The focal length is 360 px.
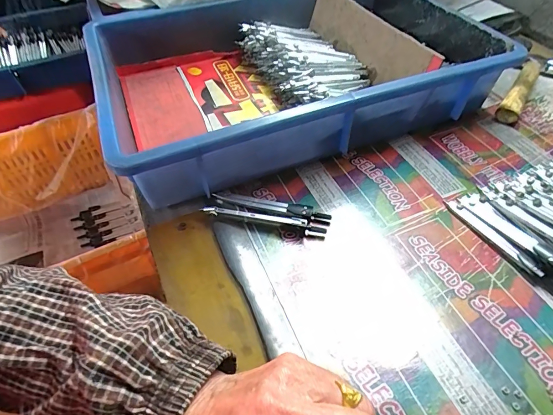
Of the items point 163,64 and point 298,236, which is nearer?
point 298,236

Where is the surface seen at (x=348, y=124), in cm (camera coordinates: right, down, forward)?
(7.1, -8.1, 35.4)

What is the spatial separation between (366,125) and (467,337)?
0.696 ft

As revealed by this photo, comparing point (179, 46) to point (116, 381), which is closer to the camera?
point (116, 381)

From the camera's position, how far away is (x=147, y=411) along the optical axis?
19.6 centimetres

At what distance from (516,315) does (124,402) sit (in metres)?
0.278

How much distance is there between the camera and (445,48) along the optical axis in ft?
1.509

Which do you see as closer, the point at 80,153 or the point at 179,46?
the point at 179,46

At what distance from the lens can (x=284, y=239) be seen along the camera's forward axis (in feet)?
1.070

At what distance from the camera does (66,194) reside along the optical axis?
0.741 metres

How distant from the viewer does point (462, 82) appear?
1.208 ft

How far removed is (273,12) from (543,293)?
47.6 cm

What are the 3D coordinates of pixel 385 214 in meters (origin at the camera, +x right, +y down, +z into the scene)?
(0.103, 0.007, 0.340)

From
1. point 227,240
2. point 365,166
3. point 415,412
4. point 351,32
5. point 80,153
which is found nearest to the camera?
point 415,412

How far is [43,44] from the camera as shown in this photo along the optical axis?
0.784m

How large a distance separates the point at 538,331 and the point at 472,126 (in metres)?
0.243

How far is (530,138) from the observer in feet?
1.336

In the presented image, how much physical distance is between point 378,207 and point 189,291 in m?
0.190

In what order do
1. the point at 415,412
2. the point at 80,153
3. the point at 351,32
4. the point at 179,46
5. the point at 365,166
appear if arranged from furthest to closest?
1. the point at 80,153
2. the point at 179,46
3. the point at 351,32
4. the point at 365,166
5. the point at 415,412

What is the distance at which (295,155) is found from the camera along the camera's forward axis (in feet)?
1.184

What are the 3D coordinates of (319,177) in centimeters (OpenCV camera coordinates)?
(4.5, -3.1, 37.4)

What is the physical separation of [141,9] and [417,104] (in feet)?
1.199

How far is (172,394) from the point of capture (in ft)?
0.652
